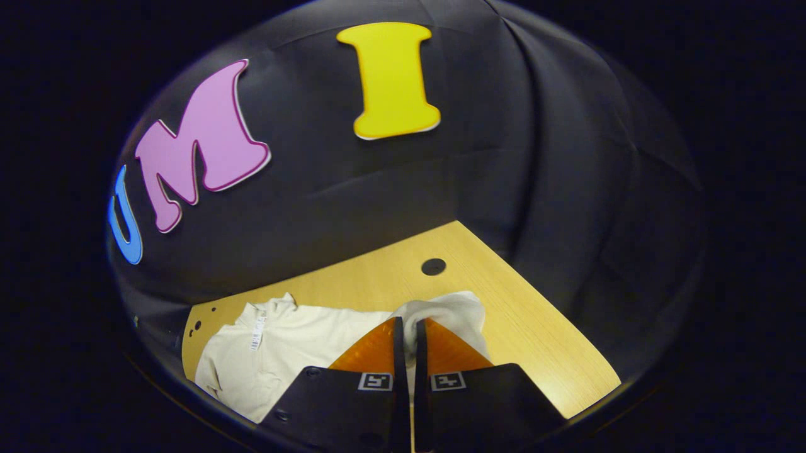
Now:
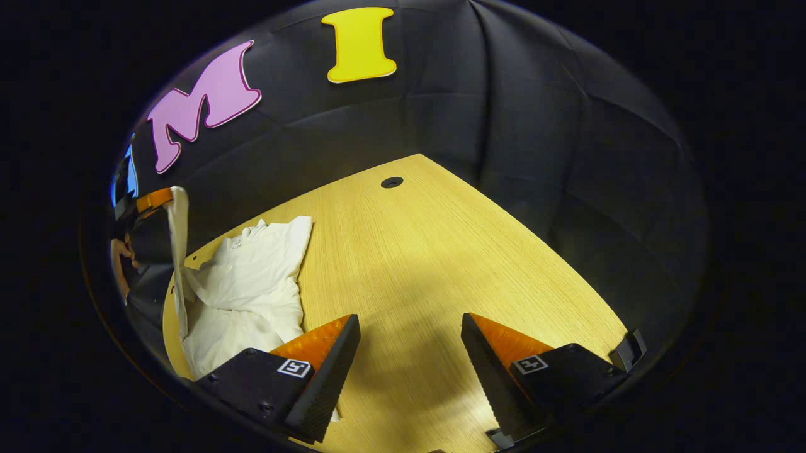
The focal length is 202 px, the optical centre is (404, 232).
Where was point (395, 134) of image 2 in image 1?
[434, 201]
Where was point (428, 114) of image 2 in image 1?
[469, 177]
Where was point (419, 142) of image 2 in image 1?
[457, 208]
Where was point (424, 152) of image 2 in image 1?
[461, 219]
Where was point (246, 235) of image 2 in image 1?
[273, 309]
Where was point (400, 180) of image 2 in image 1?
[443, 264]
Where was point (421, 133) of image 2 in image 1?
[461, 198]
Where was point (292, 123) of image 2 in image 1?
[313, 191]
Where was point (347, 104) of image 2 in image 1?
[380, 168]
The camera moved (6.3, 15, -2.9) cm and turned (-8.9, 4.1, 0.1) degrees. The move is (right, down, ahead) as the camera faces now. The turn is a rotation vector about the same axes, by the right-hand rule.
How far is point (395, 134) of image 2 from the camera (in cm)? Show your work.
Match in image 1: (434, 201)
Lens distortion: too large to triangulate
Estimated depth ≈ 50.6 cm
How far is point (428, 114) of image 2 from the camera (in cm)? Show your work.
Match in image 1: (469, 177)
Lens distortion: too large to triangulate
Estimated depth ≈ 48.4 cm
